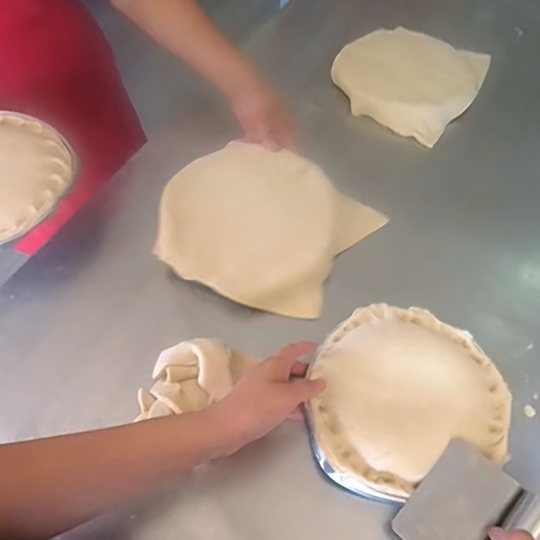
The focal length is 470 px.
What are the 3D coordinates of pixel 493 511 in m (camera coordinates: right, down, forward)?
(0.182, 0.197, 0.383)

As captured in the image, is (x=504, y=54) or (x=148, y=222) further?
(x=504, y=54)

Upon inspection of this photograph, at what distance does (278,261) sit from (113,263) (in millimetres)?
204

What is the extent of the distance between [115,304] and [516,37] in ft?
2.752

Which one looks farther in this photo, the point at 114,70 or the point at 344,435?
the point at 114,70

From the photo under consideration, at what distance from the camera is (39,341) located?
50.3 cm

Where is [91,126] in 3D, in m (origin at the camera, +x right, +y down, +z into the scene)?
(-0.326, -0.262, 0.857)

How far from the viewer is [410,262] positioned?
588 mm

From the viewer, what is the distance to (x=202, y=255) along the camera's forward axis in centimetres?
53.4

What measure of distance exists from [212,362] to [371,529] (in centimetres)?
20.6

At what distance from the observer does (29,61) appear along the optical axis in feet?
2.265

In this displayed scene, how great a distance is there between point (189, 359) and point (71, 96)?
1.842 ft

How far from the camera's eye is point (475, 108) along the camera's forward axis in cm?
72.8

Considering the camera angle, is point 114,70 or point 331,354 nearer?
point 331,354

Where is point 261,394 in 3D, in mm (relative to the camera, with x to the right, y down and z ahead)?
(-7, 99, 374)

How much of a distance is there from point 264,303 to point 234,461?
165 mm

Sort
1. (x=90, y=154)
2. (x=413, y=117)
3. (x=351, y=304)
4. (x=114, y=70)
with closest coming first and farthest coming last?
(x=351, y=304)
(x=413, y=117)
(x=114, y=70)
(x=90, y=154)

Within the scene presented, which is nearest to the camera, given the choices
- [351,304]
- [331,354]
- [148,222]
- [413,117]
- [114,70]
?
[331,354]

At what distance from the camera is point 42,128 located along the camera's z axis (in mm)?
581

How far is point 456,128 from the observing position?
0.709 metres

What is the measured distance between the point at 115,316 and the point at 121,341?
0.033 metres

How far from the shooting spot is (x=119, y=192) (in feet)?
2.085

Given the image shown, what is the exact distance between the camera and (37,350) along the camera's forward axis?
0.496 m
